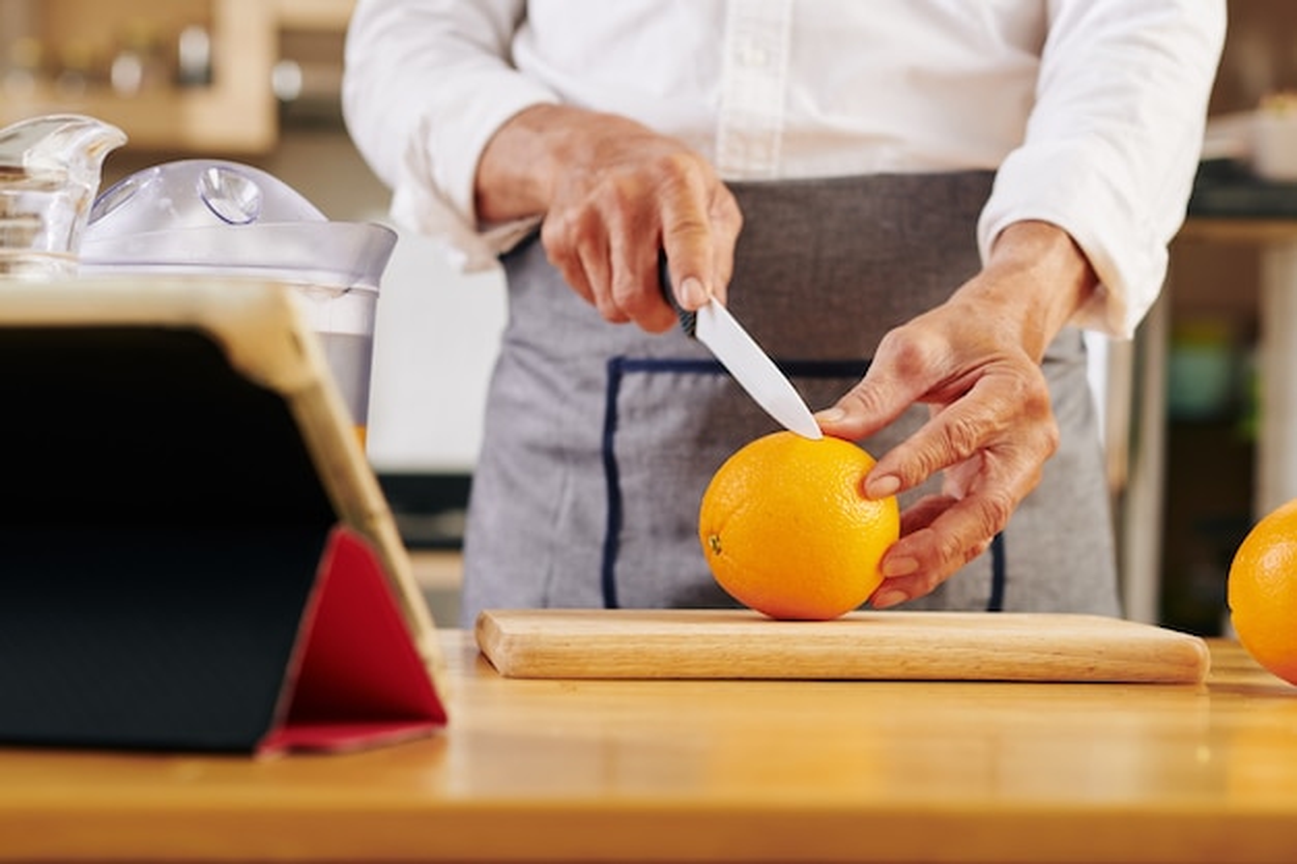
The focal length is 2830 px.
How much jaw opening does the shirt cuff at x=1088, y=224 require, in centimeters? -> The shirt cuff at x=1088, y=224: about 9.8 centimeters.
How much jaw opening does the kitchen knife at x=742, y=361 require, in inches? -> Roughly 0.7 inches.
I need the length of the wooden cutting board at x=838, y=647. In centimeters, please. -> Roughly 29.2 centimeters.
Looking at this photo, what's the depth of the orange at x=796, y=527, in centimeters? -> The camera is 118.5 centimeters from the orange at x=796, y=527.
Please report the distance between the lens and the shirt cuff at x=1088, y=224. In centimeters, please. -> Looks like 136.0 centimeters.
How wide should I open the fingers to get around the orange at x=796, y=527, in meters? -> Roughly 0.079 meters.
